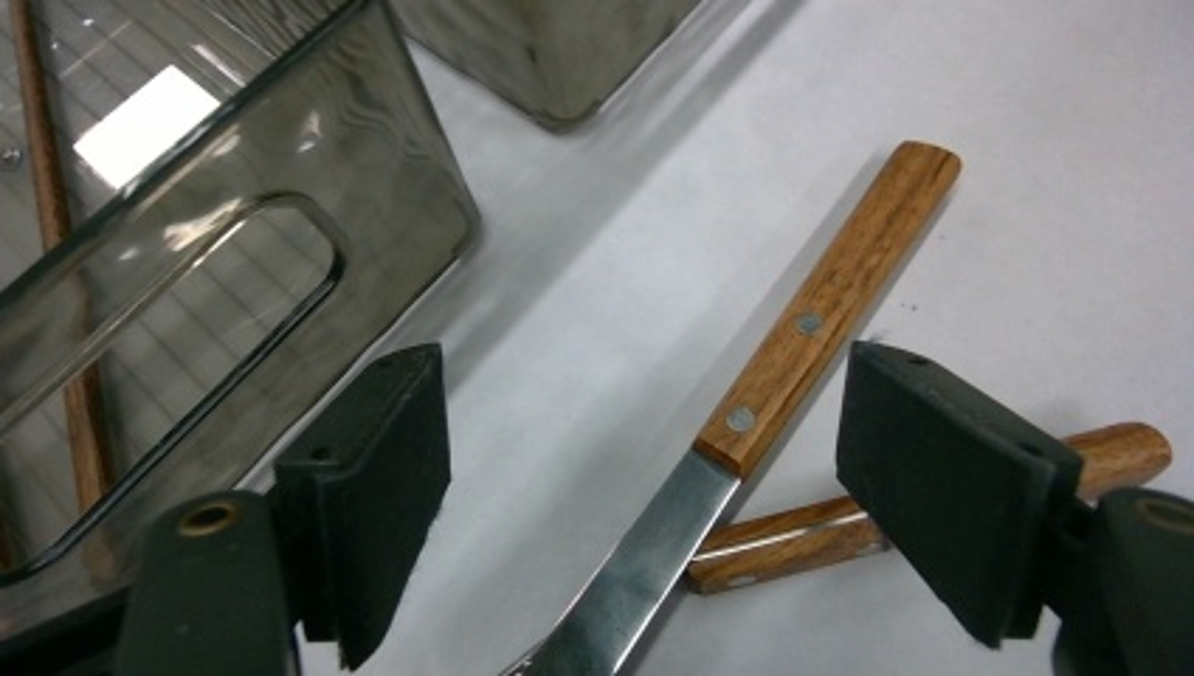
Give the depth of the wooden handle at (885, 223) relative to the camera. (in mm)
144mm
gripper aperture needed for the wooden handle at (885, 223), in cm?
1.4cm
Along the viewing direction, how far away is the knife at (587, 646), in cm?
11.7cm
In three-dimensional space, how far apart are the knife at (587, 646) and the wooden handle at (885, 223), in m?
0.114m
